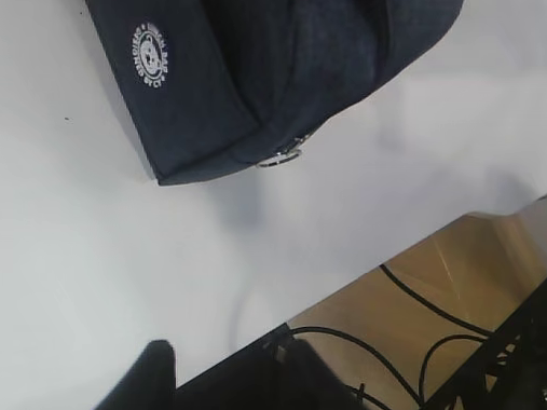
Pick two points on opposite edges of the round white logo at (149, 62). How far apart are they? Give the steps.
Real span ≈ 3.3 cm
Edge pixels: (149, 23), (149, 85)
Apparent span = 85 - 23 = 62 px
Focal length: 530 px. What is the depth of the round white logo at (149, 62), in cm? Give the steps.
Depth = focal length · real span / apparent span = 530 · 3.3 / 62 = 28.2 cm
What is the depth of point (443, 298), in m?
1.270
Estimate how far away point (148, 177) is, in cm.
34.7
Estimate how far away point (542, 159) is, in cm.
49.4
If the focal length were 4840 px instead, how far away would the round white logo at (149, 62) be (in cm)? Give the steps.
Depth = focal length · real span / apparent span = 4840 · 3.3 / 62 = 257.6 cm
